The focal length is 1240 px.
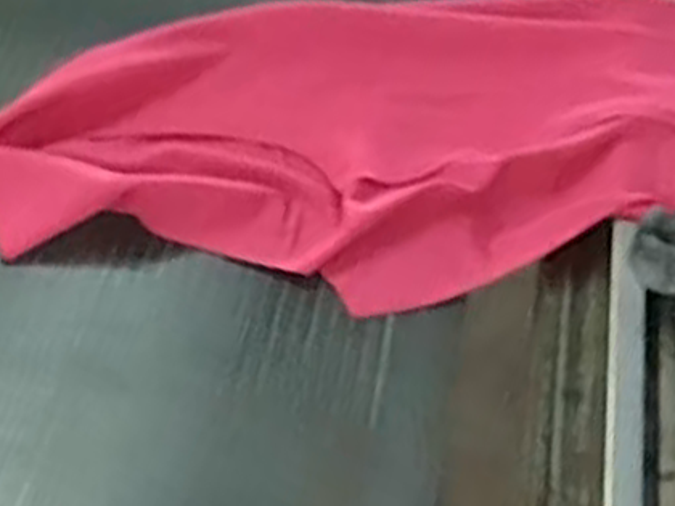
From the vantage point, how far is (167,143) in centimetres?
72.4

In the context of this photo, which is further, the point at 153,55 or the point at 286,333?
the point at 153,55

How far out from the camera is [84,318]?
656 mm

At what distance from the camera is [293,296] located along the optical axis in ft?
2.202

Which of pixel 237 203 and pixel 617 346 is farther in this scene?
pixel 237 203

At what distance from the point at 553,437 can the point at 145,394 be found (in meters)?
0.207

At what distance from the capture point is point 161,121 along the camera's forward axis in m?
0.728

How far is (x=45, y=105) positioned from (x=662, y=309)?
0.364 m

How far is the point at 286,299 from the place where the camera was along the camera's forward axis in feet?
2.198

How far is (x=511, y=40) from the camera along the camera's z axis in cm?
77.5

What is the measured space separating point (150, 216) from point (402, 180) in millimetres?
148

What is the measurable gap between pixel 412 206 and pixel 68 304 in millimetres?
197

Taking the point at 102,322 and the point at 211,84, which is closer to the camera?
the point at 102,322

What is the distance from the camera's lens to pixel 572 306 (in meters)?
0.662

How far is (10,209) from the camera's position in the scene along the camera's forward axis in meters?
0.685

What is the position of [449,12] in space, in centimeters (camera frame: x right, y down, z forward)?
(7.0, -15.2, 78.0)

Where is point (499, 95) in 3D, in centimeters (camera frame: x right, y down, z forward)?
(9.9, -9.7, 76.7)

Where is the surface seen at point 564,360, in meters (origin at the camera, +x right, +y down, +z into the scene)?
(0.117, 0.055, 0.650)

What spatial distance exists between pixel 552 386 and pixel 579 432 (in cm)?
2.7

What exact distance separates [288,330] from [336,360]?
30 mm

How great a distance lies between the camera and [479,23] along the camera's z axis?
2.550ft
